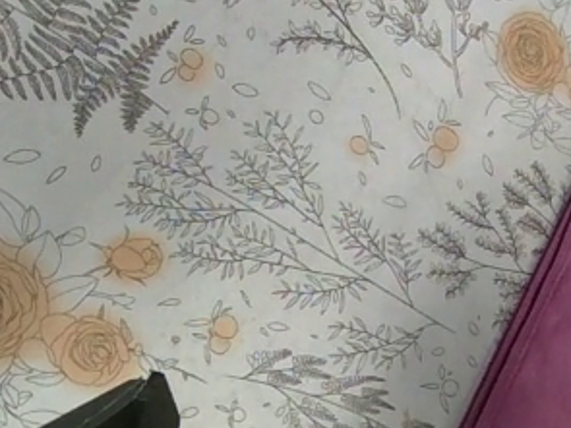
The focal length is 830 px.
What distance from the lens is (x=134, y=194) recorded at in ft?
1.125

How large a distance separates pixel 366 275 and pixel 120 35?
14.0cm

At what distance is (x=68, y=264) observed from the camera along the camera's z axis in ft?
1.096

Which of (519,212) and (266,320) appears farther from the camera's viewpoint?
(519,212)

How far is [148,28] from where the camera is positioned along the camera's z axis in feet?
1.152

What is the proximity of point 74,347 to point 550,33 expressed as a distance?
26.1 centimetres

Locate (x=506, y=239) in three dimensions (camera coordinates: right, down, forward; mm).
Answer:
(105, 12, 384)

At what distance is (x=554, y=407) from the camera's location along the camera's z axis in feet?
1.249

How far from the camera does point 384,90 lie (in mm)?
375

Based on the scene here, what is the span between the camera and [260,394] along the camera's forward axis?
348mm

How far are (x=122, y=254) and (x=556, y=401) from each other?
0.210 metres

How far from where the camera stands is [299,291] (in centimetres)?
35.6

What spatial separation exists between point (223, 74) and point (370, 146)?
0.228 feet

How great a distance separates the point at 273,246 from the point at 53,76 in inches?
4.21

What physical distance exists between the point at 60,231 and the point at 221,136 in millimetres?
73

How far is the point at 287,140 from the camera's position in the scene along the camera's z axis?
0.361 meters

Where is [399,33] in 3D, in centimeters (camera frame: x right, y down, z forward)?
(5.3, -8.1, 38.0)

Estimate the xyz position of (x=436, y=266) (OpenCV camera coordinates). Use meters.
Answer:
(0.069, 0.024, 0.374)

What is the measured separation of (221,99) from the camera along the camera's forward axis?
1.168 ft
